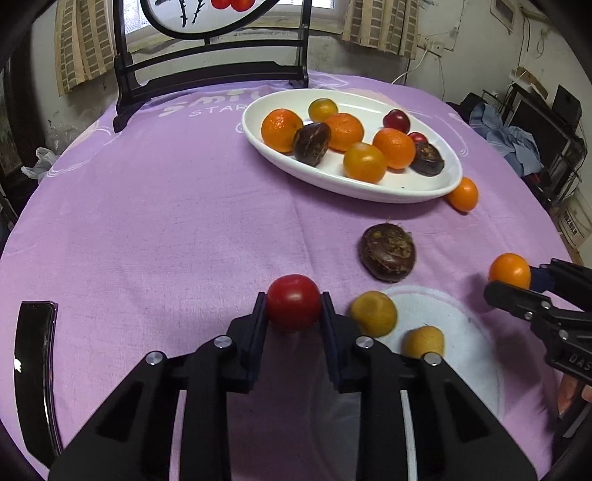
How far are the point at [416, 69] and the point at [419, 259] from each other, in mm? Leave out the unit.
1210
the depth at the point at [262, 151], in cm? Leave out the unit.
17
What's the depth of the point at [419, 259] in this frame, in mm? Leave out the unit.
157
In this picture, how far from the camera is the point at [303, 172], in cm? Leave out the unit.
16
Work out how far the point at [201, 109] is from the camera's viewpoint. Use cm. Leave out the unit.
28
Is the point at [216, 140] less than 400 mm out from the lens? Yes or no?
Yes
